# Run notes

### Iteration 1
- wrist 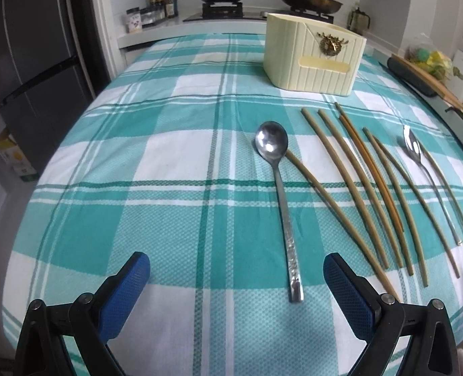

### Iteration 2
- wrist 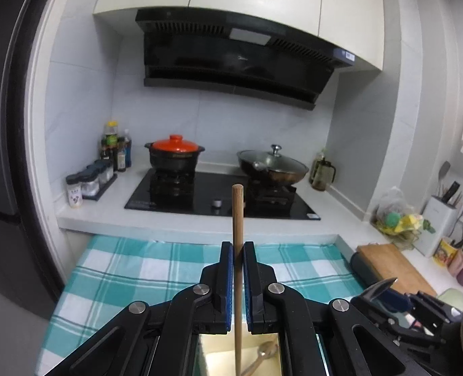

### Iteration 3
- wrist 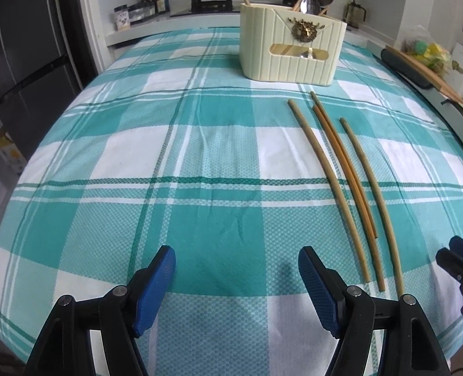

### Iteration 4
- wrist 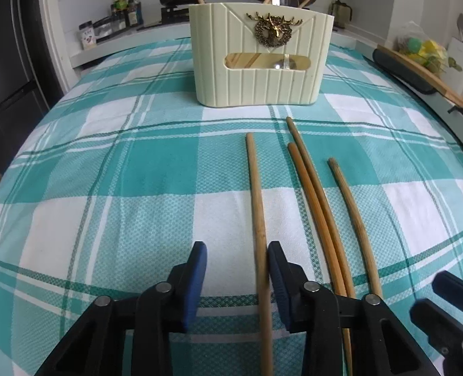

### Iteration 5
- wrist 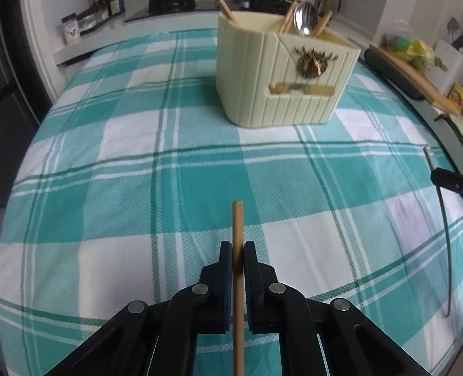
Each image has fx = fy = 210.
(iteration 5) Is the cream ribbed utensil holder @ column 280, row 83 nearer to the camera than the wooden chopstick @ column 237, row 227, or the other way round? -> the wooden chopstick
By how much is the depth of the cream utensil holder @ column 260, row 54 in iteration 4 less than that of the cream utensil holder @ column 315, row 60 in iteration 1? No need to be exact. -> 8 cm
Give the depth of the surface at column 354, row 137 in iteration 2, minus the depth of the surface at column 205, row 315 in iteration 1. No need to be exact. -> 79 cm
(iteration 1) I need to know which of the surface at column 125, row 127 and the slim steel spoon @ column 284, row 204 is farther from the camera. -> the surface at column 125, row 127
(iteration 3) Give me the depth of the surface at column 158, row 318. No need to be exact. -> 11 cm
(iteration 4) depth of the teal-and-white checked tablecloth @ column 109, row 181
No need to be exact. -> 16 cm
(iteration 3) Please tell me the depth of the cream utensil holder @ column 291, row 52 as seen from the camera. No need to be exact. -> 25 cm
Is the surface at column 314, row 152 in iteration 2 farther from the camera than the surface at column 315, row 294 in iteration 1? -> yes
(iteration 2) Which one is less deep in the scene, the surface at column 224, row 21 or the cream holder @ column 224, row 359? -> the cream holder @ column 224, row 359
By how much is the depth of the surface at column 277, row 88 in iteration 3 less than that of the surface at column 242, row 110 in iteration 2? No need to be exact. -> 76 cm
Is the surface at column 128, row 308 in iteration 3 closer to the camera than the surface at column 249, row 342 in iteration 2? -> yes
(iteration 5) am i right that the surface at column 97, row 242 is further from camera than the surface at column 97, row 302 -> yes
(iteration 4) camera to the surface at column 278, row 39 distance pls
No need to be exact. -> 17 cm
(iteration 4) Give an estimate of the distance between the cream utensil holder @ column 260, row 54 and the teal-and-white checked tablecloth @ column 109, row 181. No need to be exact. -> 19 cm
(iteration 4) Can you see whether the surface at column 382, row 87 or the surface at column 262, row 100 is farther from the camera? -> the surface at column 382, row 87
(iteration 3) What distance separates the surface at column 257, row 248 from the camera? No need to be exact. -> 14 cm
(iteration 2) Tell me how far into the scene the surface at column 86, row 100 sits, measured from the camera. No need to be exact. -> 63 cm
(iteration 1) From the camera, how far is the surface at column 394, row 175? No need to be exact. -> 19 cm
